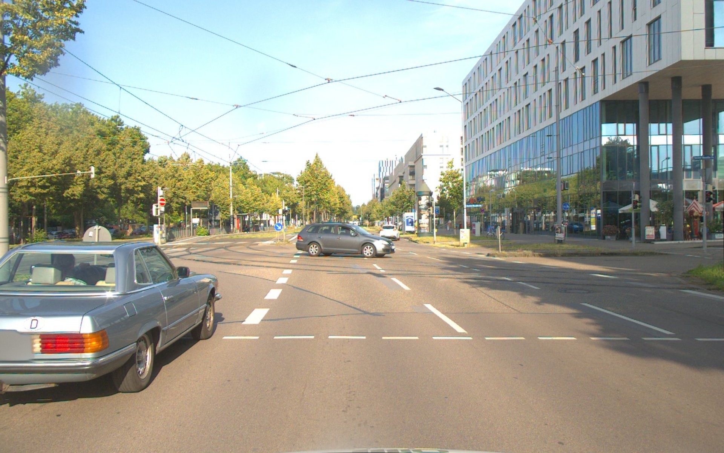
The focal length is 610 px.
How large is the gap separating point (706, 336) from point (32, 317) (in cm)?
803

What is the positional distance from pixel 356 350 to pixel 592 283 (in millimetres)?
9261

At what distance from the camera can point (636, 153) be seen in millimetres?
49108

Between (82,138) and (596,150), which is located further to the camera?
(82,138)

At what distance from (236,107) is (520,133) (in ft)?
178

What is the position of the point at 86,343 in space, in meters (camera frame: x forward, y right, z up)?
(4.40, -2.03, -0.83)

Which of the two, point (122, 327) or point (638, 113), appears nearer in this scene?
point (122, 327)

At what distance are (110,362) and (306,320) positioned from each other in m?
4.90

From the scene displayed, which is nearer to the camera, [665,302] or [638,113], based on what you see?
[665,302]

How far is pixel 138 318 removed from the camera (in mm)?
5286

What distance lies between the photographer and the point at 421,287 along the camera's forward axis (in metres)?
13.9

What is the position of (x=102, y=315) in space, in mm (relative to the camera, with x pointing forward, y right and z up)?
(4485, -1953, -647)

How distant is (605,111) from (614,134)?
1.91 meters

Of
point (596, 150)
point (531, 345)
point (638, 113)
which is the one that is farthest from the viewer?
point (596, 150)

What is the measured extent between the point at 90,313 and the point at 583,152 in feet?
173

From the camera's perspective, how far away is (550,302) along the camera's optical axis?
37.0 ft

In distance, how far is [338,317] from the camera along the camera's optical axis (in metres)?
9.59

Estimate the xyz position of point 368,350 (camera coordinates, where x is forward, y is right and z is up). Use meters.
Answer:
(7.28, 0.01, -1.45)

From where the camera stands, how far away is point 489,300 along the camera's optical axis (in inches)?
461

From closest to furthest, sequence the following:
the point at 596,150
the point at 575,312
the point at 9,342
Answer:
the point at 9,342 < the point at 575,312 < the point at 596,150

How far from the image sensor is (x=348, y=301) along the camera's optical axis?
11593mm

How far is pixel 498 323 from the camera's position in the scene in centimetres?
909

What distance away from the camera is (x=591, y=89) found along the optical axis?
50637mm
